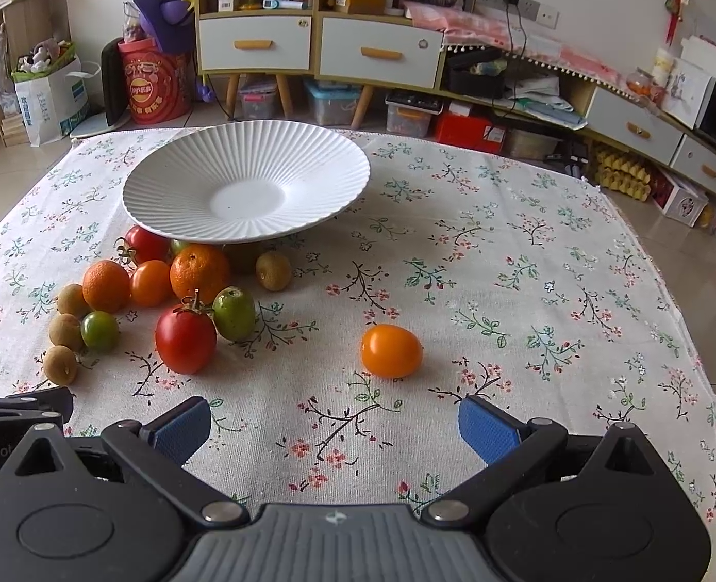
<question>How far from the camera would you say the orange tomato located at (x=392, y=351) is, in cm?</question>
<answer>21.6 cm</answer>
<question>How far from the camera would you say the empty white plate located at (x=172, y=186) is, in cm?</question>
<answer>30.4 cm</answer>
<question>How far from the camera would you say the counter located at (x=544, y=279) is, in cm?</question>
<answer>30.5 cm</answer>
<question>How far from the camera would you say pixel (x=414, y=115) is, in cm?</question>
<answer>117.2 cm</answer>
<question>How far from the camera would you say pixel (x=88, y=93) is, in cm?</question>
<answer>118.4 cm</answer>
